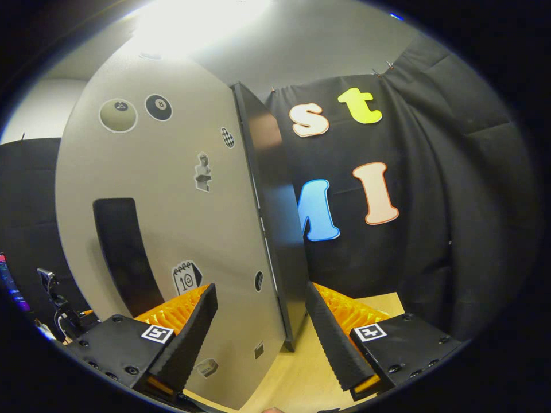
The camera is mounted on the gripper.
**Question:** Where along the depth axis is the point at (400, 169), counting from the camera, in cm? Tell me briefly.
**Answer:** The point at (400, 169) sits 68.6 centimetres from the camera.

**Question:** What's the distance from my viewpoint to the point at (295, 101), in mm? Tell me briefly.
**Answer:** The point at (295, 101) lies at roughly 879 millimetres from the camera.

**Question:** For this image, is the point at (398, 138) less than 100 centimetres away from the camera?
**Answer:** yes

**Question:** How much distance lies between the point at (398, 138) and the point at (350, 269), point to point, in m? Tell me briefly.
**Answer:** The estimated distance from the point at (350, 269) to the point at (398, 138) is 0.735 metres.

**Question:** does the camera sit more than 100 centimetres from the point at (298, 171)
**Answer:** no

